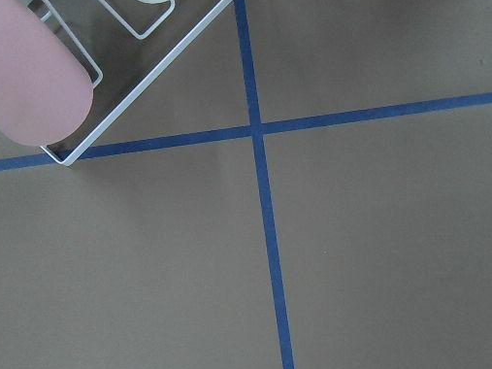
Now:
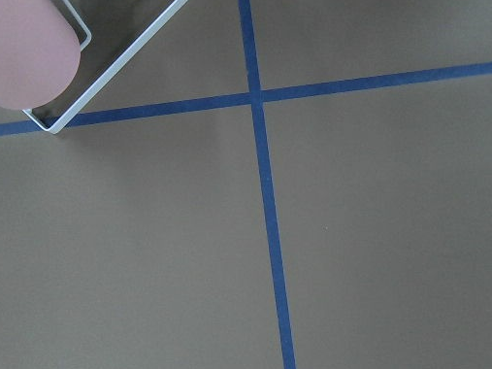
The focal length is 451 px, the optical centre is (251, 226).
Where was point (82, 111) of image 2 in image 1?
[93, 144]
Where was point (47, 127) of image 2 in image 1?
[61, 160]
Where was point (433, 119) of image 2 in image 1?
[425, 148]
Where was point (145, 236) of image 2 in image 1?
[152, 261]
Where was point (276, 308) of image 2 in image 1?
[277, 329]
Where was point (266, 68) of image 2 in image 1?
[266, 102]
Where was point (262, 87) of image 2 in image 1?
[262, 120]
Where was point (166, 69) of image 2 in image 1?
[172, 104]
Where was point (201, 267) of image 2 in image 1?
[205, 290]
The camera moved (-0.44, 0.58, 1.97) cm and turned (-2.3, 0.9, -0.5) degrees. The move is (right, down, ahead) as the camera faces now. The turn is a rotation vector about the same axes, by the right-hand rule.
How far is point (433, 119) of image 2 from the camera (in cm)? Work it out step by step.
Match in image 1: (425, 148)
Lens distortion: small
Corrected for the turn = (425, 148) rotated by (2.3, -0.9, 0.5) degrees = (419, 131)
Disparity in x = 419 - 433 = -14 px
Pixels from centre = 419 - 251 = 168 px
Depth = (focal length × move right - pixels from centre × move ahead) / disparity = (451 × (-0.44) - 168 × 1.97) / (-14) = (-198.44 - 330.96) / (-14) = -529.4 / (-14) = 37.8 cm
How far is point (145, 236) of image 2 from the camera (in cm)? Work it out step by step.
Match in image 1: (152, 261)
Lens distortion: small
Corrected for the turn = (152, 261) rotated by (2.3, -0.9, 0.5) degrees = (145, 242)
Disparity in y = 242 - 236 = 6 px, too small to triangulate
Depth ≈ 37.9 cm
